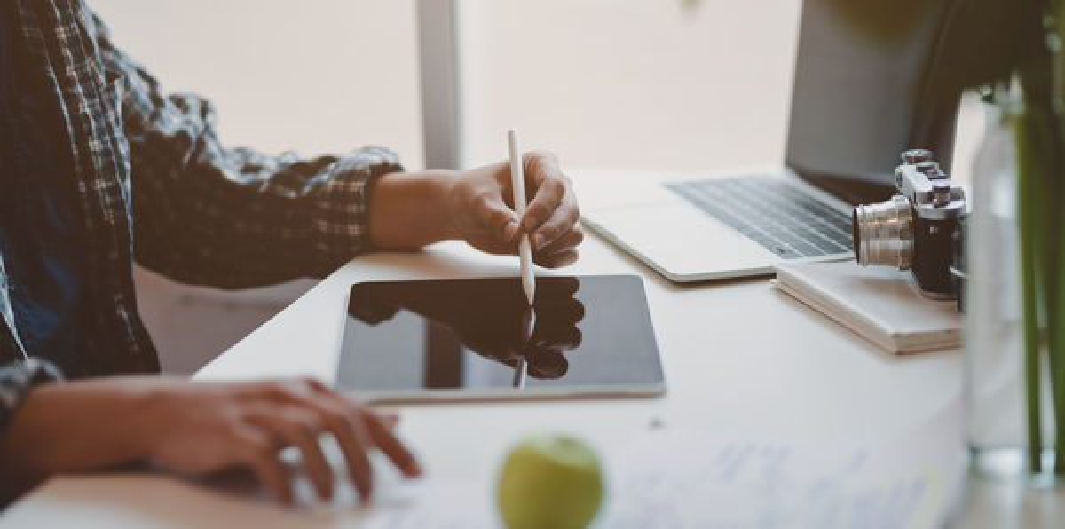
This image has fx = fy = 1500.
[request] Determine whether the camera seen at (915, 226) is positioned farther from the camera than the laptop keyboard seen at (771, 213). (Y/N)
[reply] N
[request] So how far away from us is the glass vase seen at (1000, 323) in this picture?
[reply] The glass vase seen at (1000, 323) sits about 88.9 centimetres away.
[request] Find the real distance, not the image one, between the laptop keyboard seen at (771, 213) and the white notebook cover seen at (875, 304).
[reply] Looks like 27.0 centimetres.
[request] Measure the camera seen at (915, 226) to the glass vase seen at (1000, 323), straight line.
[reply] The distance is about 25.9 centimetres.
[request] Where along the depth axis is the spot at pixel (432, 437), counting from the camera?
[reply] 95.9 centimetres from the camera.
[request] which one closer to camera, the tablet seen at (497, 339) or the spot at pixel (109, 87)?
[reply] The closer one is the tablet seen at (497, 339).
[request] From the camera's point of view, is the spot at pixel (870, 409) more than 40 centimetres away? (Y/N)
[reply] Y
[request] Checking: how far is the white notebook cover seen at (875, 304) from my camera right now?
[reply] 111.9 centimetres, roughly.
